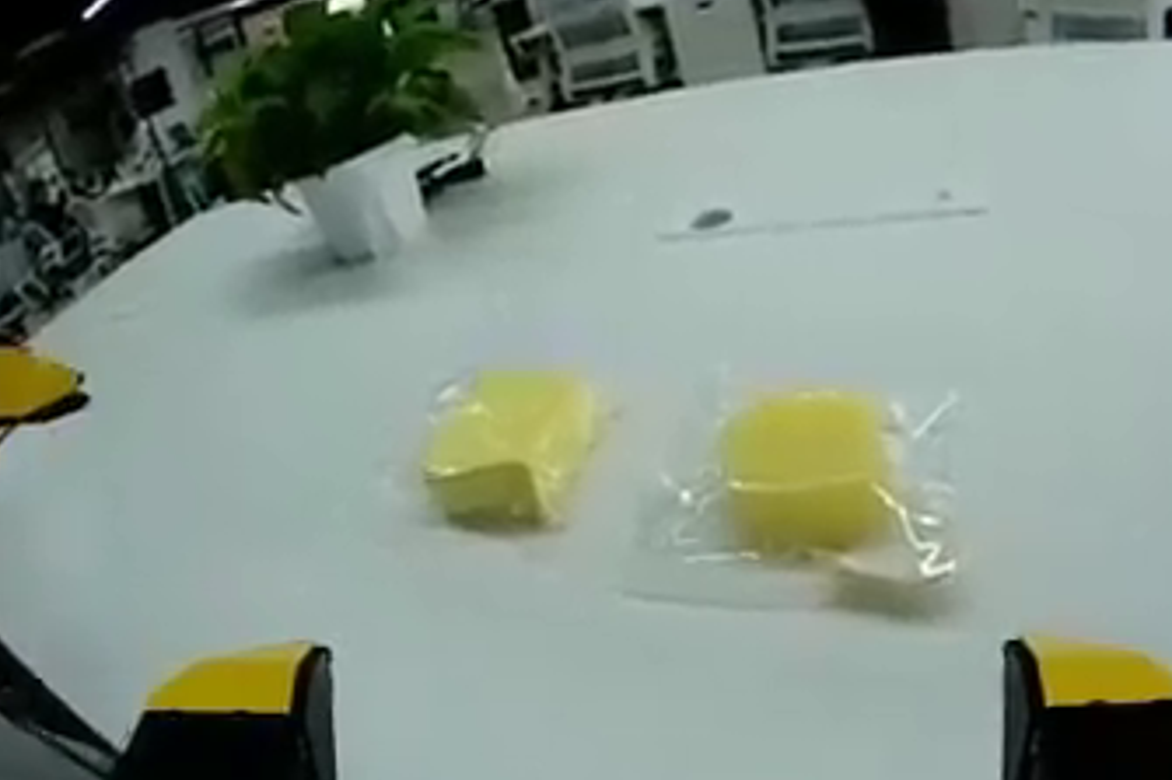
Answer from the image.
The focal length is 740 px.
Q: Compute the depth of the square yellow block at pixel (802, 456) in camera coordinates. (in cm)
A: 32.4 centimetres
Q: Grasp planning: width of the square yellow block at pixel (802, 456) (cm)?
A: 7.4 centimetres
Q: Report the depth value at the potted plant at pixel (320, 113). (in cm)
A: 71.2 centimetres
